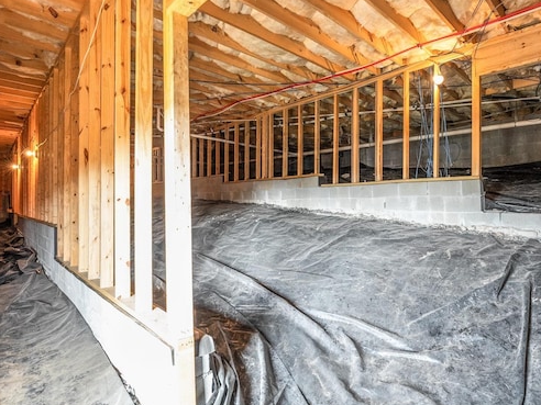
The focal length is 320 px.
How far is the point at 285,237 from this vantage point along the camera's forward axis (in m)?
3.36

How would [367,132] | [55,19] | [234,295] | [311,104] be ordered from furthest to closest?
[367,132], [311,104], [55,19], [234,295]

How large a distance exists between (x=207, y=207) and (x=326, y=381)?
420 centimetres

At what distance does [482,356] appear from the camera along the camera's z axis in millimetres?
1440

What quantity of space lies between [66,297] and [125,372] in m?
1.67

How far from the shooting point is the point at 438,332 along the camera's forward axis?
166 centimetres

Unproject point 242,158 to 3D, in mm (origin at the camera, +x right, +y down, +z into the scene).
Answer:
(-570, -896, 6577)

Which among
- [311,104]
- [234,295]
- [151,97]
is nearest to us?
[151,97]

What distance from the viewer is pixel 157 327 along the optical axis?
1.43 meters

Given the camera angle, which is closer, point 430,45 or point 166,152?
point 166,152

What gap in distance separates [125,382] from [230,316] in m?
0.66

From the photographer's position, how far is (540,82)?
11.8 feet

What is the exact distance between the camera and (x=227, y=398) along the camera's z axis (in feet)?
4.05

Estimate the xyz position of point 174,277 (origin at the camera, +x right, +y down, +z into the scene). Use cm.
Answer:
(-39, 31, 129)

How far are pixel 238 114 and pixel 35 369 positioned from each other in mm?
4443

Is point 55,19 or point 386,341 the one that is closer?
point 386,341

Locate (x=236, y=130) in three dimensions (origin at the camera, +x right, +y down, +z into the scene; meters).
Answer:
(-0.60, -1.30, 5.79)

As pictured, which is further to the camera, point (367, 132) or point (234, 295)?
point (367, 132)

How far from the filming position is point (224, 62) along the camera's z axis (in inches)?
133

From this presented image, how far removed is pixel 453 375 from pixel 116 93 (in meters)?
2.33

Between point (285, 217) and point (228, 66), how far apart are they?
1.91 metres

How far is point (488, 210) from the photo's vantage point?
3.06 metres

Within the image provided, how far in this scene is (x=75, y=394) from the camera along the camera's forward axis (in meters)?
1.76
